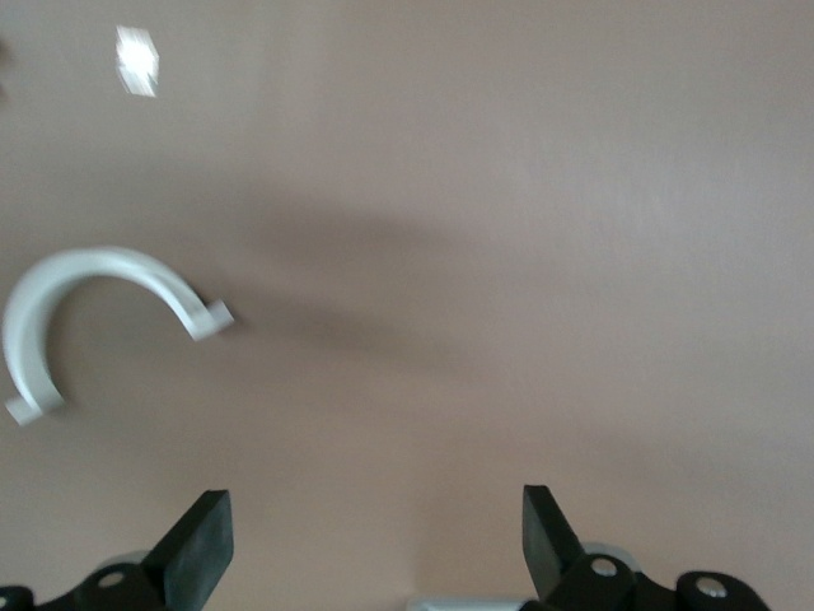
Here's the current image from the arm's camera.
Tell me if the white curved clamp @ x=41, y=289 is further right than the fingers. nope
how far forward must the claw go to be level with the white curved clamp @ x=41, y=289 22.7cm from the fingertips.
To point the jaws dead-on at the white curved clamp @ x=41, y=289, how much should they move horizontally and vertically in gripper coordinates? It's 28.2cm left and 5.9cm up in the gripper's frame.
